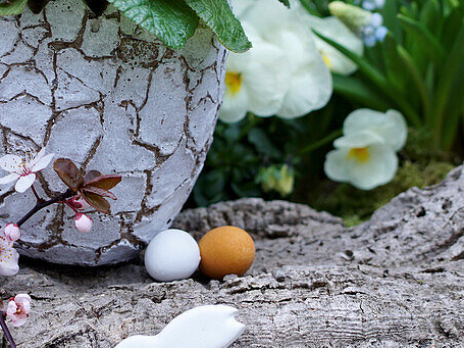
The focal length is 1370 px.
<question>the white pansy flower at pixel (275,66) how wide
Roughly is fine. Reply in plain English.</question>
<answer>About 5 cm.</answer>
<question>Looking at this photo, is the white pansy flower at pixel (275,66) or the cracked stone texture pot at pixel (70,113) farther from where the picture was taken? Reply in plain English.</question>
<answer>I think the white pansy flower.</answer>
